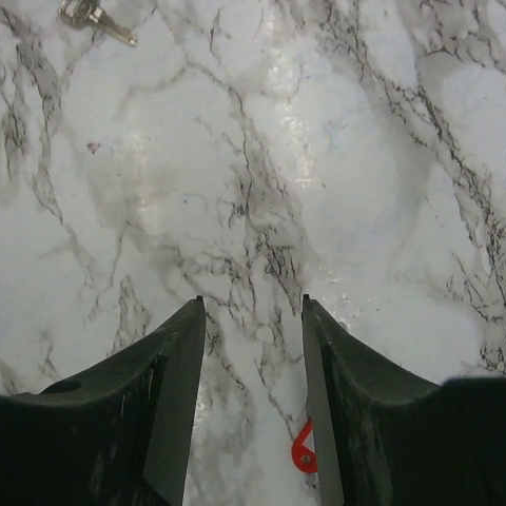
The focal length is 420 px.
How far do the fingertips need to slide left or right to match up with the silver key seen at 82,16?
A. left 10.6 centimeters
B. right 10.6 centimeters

A

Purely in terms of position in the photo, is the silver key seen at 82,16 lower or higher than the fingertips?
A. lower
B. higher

B

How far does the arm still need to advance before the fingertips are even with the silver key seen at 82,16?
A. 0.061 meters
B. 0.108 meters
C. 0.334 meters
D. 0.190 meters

D

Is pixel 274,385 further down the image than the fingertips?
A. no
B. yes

B

